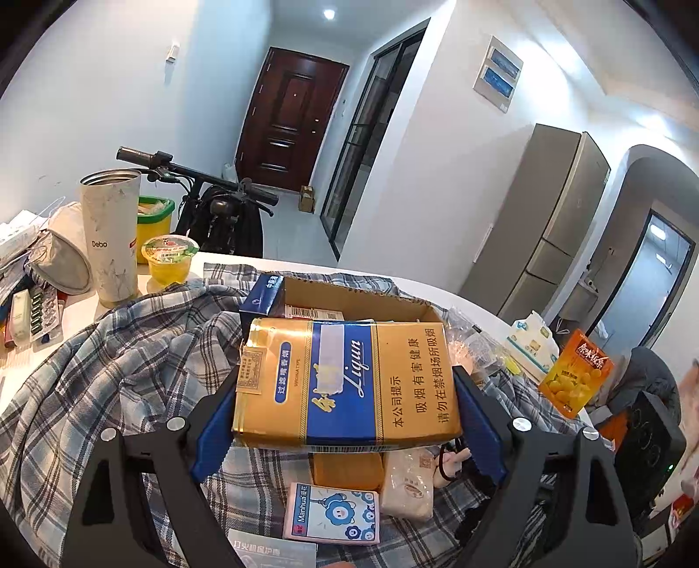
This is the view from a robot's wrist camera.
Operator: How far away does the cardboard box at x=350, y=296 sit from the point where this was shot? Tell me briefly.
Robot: 0.298m.
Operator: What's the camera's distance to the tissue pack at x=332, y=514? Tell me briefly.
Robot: Roughly 0.153m.
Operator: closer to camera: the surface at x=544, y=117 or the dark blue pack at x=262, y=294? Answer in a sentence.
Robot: That would be the dark blue pack at x=262, y=294.
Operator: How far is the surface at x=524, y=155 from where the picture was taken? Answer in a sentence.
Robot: The depth is 1.443m.
